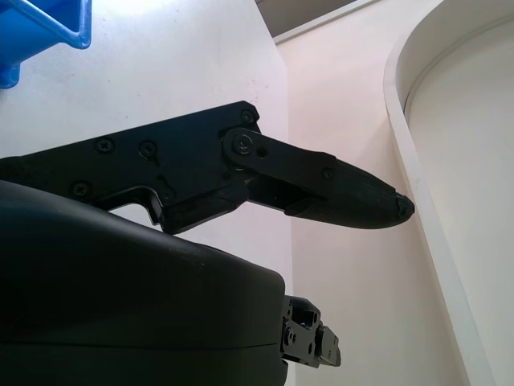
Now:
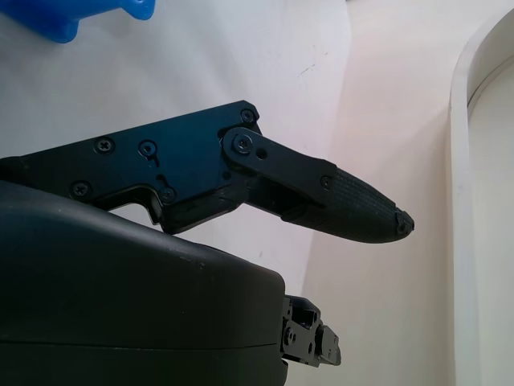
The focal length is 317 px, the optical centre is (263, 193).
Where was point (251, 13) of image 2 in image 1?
[190, 55]
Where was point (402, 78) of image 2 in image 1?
[341, 99]
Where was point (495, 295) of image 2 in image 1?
[475, 276]
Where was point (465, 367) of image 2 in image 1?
[466, 349]
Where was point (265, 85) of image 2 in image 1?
hidden
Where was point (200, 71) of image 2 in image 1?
[149, 109]
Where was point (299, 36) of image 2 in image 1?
[239, 73]
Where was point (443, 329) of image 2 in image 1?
[438, 321]
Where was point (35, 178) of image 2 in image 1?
on the gripper
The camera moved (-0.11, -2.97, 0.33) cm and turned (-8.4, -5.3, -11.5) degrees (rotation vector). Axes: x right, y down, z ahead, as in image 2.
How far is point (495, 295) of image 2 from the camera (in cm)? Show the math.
In image 1: (475, 276)
Lens distortion: small
With the camera's turn undone = (475, 276) rotated by (8.4, 5.3, 11.5) degrees = (494, 276)
Parallax in y = 276 - 295 = -19 px
Pixels from centre = 276 - 193 = 83 px
Depth = (focal length × move down - pixels from centre × move ahead) / parallax = (317 × (-2.97) - 83 × 0.33) / (-19) = (-941.49 - 27.39) / (-19) = -968.88 / (-19) = 51.0 cm
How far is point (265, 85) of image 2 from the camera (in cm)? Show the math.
In image 1: hidden, so can't triangulate
Estimated depth ≈ 39.9 cm
